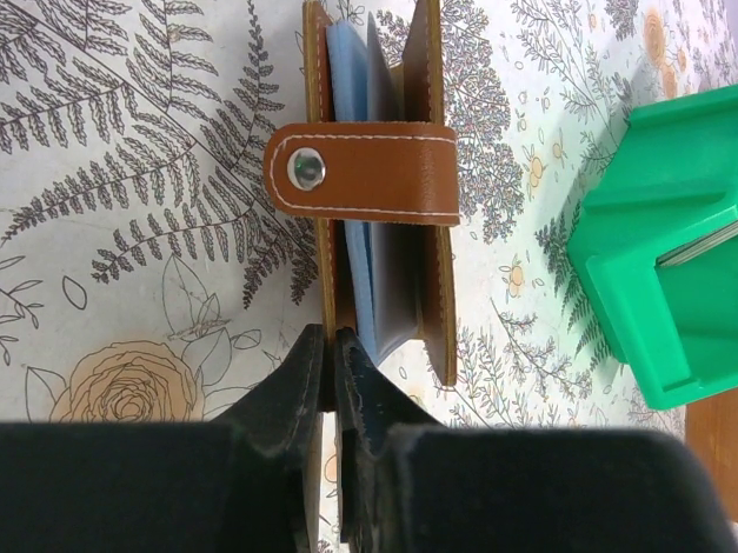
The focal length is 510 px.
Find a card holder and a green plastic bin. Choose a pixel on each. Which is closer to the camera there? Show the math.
Card holder: at (357, 150), depth ≈ 10.8 cm
Green plastic bin: at (696, 317), depth ≈ 31.9 cm
Comparison: 10.8 < 31.9
Closer to the camera: card holder
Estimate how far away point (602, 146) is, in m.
0.32
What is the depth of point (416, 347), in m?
0.21
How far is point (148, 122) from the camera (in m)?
0.14
